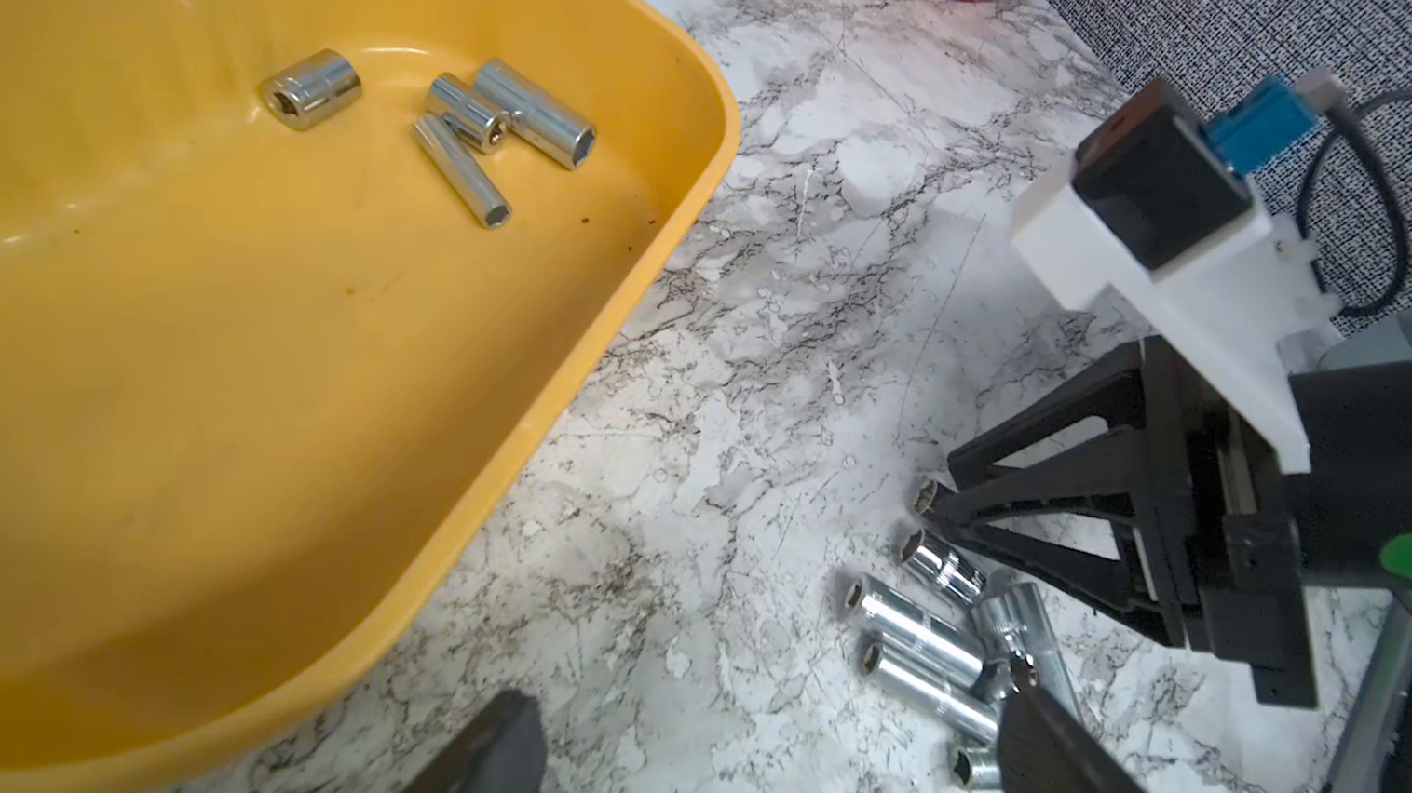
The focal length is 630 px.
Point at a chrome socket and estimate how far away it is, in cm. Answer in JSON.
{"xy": [316, 86], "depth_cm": 20.2}
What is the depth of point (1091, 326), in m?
0.346
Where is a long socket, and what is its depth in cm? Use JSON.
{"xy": [900, 621], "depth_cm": 19.8}
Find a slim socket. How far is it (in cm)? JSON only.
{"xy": [458, 168], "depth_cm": 21.2}
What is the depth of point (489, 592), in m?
0.166
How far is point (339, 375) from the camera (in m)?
0.174
